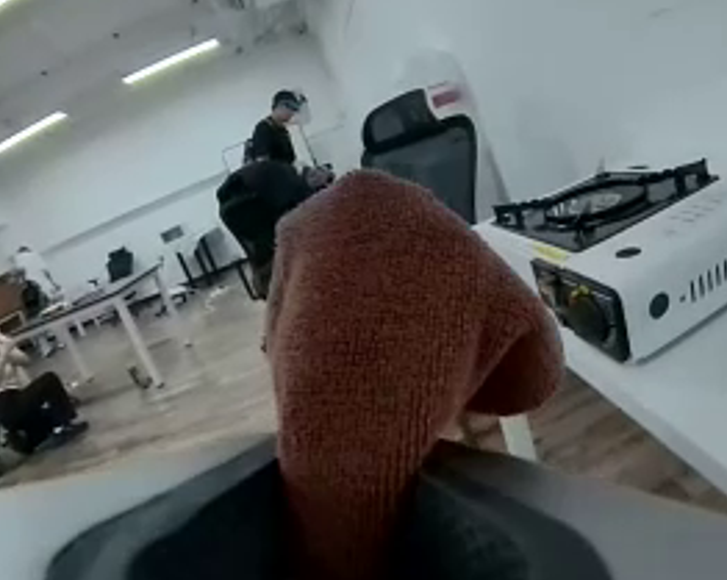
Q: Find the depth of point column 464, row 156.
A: ~1.32 m
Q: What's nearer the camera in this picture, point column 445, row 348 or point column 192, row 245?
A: point column 445, row 348
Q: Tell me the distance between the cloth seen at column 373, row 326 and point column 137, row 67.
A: ~5.34 m
